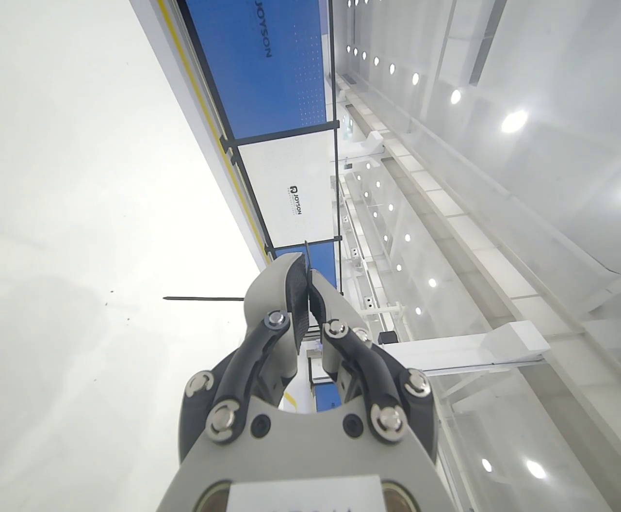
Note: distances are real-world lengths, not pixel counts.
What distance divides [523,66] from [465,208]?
2.284 m

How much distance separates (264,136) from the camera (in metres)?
1.992

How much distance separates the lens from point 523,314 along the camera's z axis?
317.3 cm

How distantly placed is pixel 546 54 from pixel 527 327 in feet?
13.069

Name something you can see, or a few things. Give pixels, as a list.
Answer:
- thin black zip tie [203,298]

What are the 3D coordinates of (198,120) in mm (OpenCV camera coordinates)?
(-803, -1097, 1582)

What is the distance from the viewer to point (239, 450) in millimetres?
54

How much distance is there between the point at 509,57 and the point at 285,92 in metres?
4.404

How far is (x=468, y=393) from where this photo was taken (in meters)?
4.227

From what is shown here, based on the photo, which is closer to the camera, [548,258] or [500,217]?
[548,258]

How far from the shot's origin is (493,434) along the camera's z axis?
12.083 feet

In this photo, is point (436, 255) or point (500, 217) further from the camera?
point (436, 255)

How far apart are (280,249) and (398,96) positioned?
6.705m

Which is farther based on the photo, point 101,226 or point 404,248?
point 404,248

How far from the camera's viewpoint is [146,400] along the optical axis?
0.202 metres

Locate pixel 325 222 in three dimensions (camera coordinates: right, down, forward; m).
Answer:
(0.202, -0.569, 2.590)

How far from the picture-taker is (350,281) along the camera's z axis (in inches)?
245.08

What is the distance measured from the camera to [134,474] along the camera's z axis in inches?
6.93
